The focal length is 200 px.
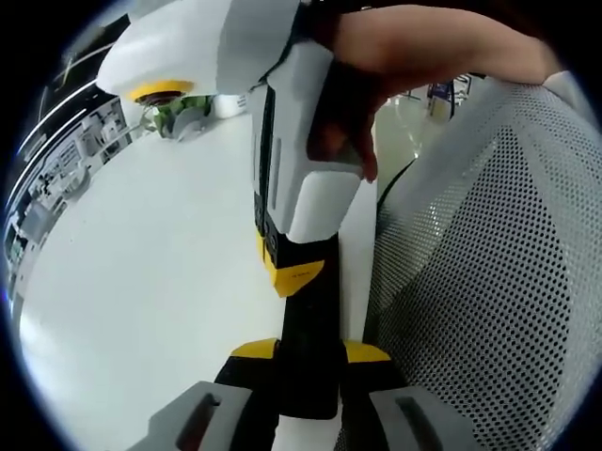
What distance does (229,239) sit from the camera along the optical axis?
17.4cm

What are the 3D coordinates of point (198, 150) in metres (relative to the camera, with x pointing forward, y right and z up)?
(0.292, -0.202, 0.155)

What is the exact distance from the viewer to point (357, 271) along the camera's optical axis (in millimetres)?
155

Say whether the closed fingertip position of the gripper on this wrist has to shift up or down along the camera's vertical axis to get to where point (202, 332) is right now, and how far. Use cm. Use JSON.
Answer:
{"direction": "down", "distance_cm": 2.1}

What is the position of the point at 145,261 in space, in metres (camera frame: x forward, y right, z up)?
(0.157, -0.176, -0.026)

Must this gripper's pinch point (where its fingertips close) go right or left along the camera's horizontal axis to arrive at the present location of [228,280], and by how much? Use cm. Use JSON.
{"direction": "left", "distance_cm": 6.4}

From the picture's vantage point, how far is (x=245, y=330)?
126mm

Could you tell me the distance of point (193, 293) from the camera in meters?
0.141

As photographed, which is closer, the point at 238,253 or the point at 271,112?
the point at 271,112

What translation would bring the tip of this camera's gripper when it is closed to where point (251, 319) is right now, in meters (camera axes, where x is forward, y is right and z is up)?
(0.006, -0.040, -0.009)

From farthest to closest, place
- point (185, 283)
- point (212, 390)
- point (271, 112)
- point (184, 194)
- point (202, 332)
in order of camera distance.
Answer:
point (184, 194), point (185, 283), point (202, 332), point (271, 112), point (212, 390)

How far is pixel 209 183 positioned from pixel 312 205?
8.51 inches

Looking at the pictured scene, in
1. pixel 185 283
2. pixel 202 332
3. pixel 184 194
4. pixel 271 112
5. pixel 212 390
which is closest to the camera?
pixel 212 390

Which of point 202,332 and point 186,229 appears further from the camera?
point 186,229

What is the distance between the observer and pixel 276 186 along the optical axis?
7.5 cm

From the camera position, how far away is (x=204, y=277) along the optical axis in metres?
0.150

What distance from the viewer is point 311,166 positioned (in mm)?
57

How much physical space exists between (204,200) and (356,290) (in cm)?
19.1

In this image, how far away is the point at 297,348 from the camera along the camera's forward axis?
94 millimetres

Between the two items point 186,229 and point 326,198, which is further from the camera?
point 186,229

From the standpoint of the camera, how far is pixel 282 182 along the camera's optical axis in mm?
65

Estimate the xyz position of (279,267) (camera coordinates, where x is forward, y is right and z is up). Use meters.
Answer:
(0.096, -0.015, -0.015)

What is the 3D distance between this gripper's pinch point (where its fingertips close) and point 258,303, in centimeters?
3.9

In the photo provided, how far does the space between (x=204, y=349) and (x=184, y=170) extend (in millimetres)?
261

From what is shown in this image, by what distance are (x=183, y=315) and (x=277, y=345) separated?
92 millimetres

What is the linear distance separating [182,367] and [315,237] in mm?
142

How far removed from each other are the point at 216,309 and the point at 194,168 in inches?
8.95
